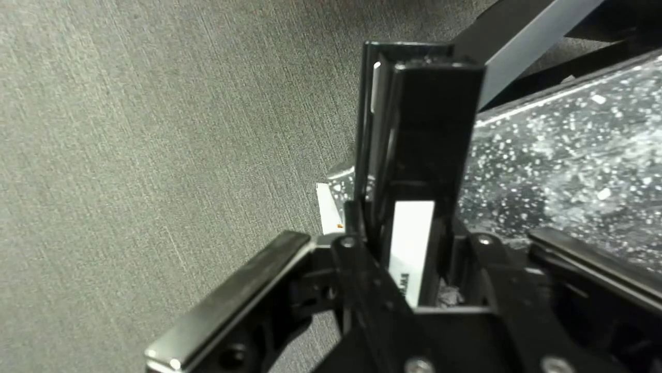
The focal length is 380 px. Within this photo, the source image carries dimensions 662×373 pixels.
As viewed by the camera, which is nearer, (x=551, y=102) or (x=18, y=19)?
(x=551, y=102)

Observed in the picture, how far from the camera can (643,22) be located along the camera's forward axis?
0.721 m

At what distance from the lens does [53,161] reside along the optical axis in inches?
44.84

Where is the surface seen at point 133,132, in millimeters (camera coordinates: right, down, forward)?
(-573, -160, 1097)

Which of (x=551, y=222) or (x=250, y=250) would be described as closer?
(x=551, y=222)

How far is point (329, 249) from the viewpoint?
0.122 m

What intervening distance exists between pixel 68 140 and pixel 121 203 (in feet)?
0.785

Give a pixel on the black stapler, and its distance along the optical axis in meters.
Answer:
[431,127], 0.118 meters

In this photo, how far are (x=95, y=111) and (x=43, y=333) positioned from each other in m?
0.779

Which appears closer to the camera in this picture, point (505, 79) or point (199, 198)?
point (505, 79)

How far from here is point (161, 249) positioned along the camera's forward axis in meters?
1.159

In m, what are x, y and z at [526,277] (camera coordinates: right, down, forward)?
(0.052, 0.024, 0.101)

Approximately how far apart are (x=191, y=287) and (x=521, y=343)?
48.28 inches

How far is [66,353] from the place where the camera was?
4.180 feet

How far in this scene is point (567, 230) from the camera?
0.651 ft

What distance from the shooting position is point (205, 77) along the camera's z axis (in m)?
1.049

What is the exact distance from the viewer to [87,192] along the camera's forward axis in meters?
1.148

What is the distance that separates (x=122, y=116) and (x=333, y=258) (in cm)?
116.5
